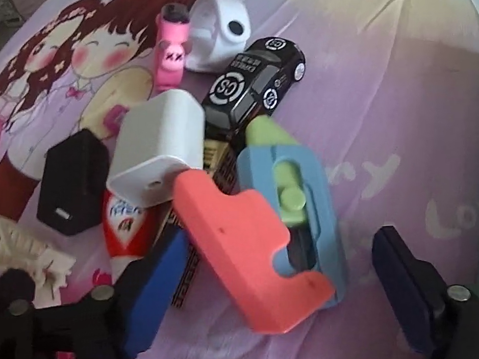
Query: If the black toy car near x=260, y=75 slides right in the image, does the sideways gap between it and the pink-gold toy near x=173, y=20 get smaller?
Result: no
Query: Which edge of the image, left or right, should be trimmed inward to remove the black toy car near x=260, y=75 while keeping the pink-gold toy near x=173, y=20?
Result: right
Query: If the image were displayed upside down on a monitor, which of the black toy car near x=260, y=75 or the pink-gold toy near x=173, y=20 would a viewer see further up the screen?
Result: the black toy car
